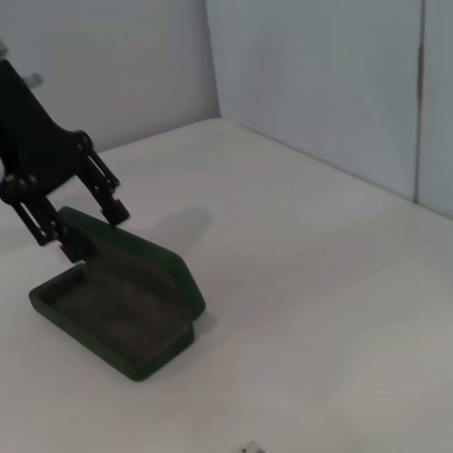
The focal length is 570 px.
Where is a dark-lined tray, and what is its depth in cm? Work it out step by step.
Pixel: (116, 316)
Edge pixels: (91, 351), (142, 239)
Span in the image = sqrt((142 - 91)^2 + (351 - 239)^2) = 123 px
True span ≈ 10.1 cm
Distance = focal length * true span / span in the image = 570 * 10.1 / 123 = 46.8 cm
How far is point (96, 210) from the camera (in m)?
0.707
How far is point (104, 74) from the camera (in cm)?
82.9
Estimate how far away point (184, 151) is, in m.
0.842
